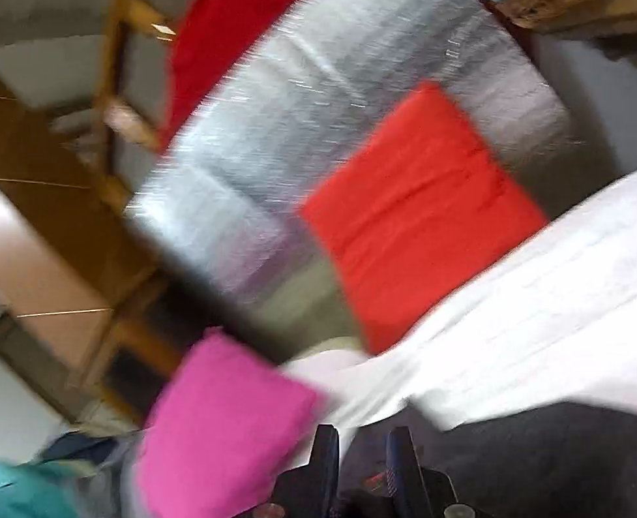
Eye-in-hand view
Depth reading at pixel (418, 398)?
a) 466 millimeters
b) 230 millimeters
a
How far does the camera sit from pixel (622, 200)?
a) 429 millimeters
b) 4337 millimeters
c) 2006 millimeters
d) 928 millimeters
a
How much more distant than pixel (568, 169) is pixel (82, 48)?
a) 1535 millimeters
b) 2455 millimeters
a
